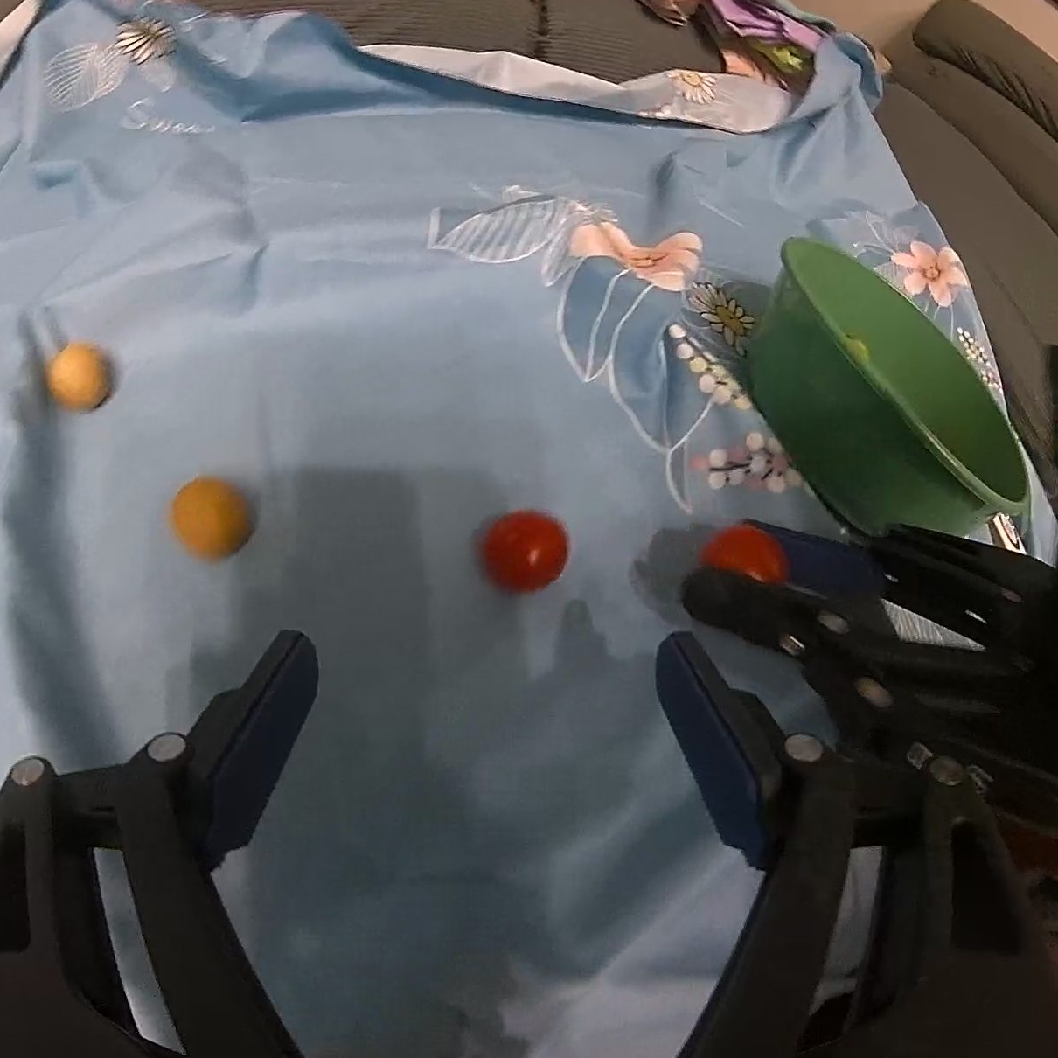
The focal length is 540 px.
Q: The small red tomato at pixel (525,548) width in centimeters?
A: About 2.8 centimetres, judging by the image.
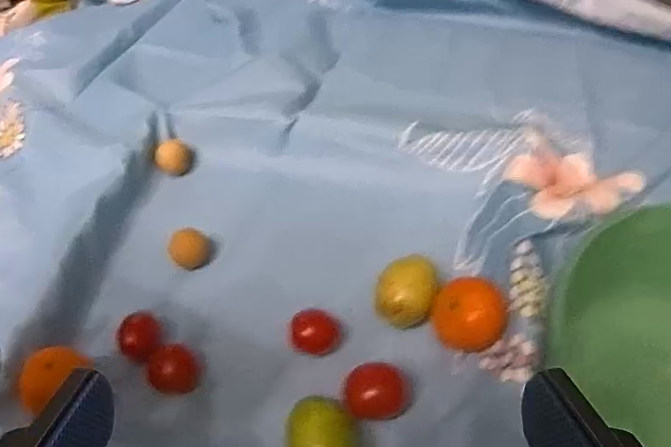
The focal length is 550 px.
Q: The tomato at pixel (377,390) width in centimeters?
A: About 3.2 centimetres, judging by the image.
